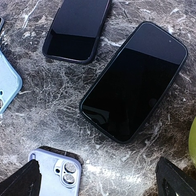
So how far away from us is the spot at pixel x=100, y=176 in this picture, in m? 0.162 meters.
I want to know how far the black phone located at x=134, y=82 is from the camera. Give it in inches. Maybe 6.1 inches.
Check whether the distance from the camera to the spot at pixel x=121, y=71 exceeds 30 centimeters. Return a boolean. False
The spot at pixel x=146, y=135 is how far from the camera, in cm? Close to 15.9 centimeters.
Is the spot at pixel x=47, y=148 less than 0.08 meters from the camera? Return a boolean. False
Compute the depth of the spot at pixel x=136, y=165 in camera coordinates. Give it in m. About 0.157 meters from the camera.
